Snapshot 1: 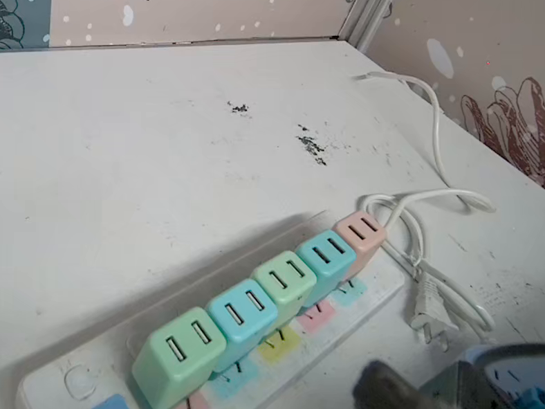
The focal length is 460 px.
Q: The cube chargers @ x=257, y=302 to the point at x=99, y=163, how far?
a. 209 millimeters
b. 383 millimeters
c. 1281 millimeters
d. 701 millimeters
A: a.
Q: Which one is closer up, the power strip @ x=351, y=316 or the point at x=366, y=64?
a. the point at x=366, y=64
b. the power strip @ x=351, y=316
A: b.
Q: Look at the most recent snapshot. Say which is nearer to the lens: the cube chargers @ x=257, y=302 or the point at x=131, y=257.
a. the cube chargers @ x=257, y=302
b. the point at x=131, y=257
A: a.
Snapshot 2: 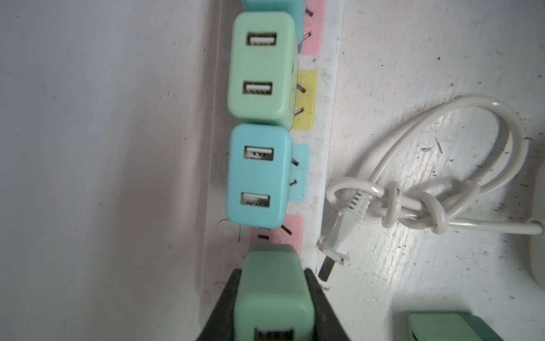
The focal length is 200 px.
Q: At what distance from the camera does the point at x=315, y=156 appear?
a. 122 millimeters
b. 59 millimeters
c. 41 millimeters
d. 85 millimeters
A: a.
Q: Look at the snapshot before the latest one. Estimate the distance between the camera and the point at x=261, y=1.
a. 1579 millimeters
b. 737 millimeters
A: b.
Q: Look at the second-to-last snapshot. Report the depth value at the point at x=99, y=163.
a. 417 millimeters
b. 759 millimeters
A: a.
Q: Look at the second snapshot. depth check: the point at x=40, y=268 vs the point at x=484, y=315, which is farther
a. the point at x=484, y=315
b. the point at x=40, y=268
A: b.
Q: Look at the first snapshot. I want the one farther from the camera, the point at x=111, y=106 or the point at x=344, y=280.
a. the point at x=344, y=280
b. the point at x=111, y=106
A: b.
